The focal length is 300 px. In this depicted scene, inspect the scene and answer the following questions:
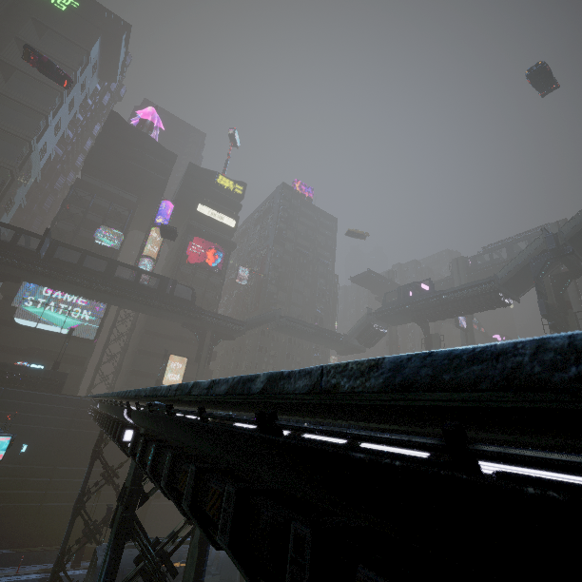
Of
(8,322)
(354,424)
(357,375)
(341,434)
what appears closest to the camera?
(357,375)

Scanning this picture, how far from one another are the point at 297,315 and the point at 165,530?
38.4 metres

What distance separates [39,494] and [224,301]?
52.0 m

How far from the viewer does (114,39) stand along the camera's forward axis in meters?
61.8

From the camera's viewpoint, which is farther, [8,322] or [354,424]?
[8,322]

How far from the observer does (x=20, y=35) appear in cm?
5038

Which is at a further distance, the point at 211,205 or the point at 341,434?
the point at 211,205

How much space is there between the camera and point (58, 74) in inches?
1273

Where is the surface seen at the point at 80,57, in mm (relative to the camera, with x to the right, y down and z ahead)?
(-39425, -43596, 55970)

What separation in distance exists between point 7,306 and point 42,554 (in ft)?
89.3

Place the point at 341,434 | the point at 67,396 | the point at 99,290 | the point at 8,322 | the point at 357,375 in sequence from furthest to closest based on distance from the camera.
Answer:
the point at 8,322 > the point at 99,290 > the point at 67,396 > the point at 341,434 > the point at 357,375

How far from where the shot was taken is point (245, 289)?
66861 millimetres

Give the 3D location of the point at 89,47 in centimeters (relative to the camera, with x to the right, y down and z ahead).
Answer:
(-3831, -4635, 5697)

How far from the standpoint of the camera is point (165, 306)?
37854 mm

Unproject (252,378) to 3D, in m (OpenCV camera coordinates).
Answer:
(-0.23, 0.51, 1.77)

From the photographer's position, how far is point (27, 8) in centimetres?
5227

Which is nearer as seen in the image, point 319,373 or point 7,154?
point 319,373

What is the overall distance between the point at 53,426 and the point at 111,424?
881 inches

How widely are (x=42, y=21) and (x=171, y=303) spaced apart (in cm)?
5955

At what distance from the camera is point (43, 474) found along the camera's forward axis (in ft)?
88.8

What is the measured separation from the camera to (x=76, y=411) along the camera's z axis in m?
29.8

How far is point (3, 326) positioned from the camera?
36.1m

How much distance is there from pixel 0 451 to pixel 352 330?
44967 mm
